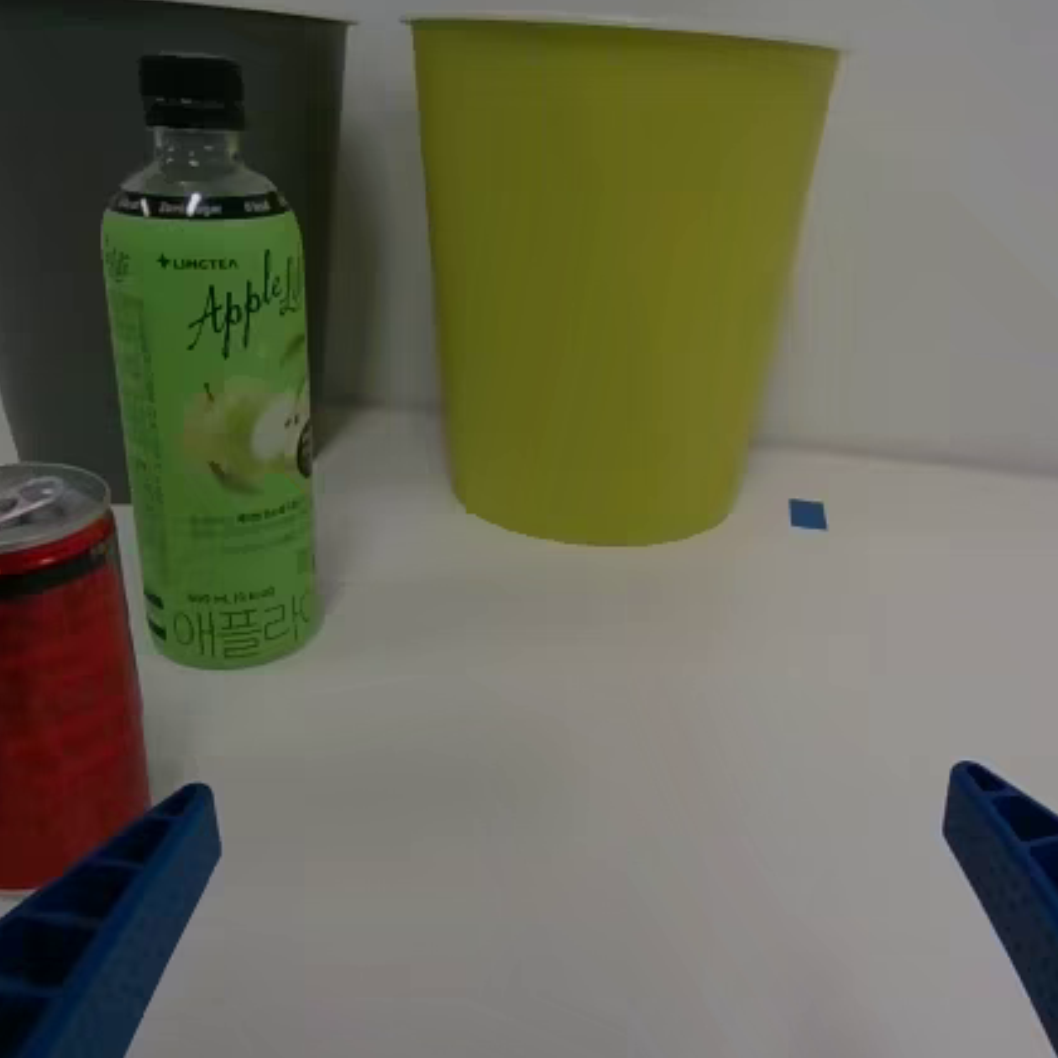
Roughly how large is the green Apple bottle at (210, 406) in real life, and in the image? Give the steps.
Real size ≈ 20.5 cm
Opposite edges: (193, 56), (223, 665)
Size in pixels = √((223 - 193)² + (665 - 56)²) = 610 px
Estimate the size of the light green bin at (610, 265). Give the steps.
Real size ≈ 22.7 cm
Opposite edges: (574, 539), (626, 25)
Size in pixels = √((626 - 574)² + (539 - 25)²) = 517 px
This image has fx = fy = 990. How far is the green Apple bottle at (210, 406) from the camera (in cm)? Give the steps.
Depth = focal length × real size / size in pixels = 990 × 20.5 / 610 = 33.3 cm
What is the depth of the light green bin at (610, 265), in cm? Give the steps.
Depth = focal length × real size / size in pixels = 990 × 22.7 / 517 = 43.5 cm
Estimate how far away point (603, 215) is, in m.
0.410
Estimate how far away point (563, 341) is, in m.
0.441
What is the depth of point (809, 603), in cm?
45.0
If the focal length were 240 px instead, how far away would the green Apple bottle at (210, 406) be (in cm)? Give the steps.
Depth = focal length × real size / size in pixels = 240 × 20.5 / 610 = 8.1 cm
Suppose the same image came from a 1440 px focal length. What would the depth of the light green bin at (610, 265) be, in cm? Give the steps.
Depth = focal length × real size / size in pixels = 1440 × 22.7 / 517 = 63.2 cm
